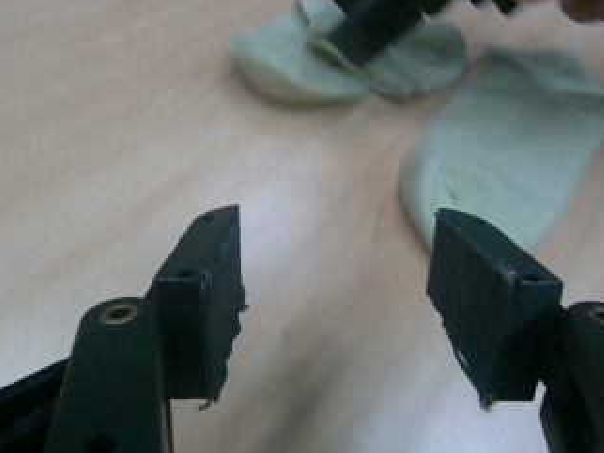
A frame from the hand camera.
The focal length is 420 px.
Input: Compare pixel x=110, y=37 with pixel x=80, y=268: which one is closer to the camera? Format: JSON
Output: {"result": "pixel x=80, y=268"}
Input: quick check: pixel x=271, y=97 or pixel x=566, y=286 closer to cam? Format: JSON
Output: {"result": "pixel x=566, y=286"}
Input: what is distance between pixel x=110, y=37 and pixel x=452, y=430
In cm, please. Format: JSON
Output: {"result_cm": 25.8}
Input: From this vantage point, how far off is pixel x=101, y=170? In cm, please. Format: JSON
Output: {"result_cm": 18.1}
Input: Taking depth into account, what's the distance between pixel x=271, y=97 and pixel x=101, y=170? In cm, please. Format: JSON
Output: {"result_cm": 9.4}
